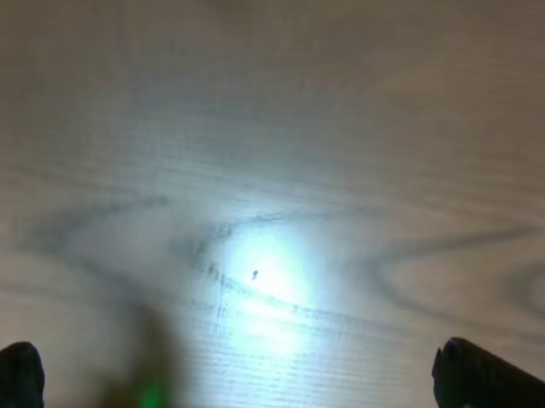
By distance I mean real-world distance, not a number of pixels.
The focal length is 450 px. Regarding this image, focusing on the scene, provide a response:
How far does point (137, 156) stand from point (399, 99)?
0.495ft

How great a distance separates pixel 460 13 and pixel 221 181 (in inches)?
6.09

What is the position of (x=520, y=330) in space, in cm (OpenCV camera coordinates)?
(16.6, 8.5, 31.2)

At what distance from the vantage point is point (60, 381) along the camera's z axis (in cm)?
31.2

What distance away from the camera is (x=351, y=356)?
314 millimetres

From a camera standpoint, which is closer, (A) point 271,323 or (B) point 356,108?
(B) point 356,108

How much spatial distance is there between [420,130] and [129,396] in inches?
10.58

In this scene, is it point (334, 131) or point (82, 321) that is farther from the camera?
point (82, 321)

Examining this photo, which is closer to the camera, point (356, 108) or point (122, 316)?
point (356, 108)

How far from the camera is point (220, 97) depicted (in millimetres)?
246

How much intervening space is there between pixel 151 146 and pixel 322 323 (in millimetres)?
160

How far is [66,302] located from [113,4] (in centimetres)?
18.9

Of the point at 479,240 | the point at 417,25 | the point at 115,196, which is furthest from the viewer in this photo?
the point at 479,240

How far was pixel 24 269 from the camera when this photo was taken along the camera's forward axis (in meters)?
0.278

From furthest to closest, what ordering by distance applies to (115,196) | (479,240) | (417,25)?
(479,240) → (115,196) → (417,25)

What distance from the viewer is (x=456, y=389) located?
8.9 cm

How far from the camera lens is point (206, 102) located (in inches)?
9.71

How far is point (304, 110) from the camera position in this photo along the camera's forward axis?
251mm

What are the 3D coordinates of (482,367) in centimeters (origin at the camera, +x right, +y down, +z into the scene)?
(3.8, 2.9, 8.3)

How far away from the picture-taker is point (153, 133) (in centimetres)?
25.1

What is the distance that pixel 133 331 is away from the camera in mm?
299

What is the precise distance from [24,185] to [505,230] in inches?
11.56

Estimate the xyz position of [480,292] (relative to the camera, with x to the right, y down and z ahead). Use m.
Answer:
(0.134, 0.058, 0.299)
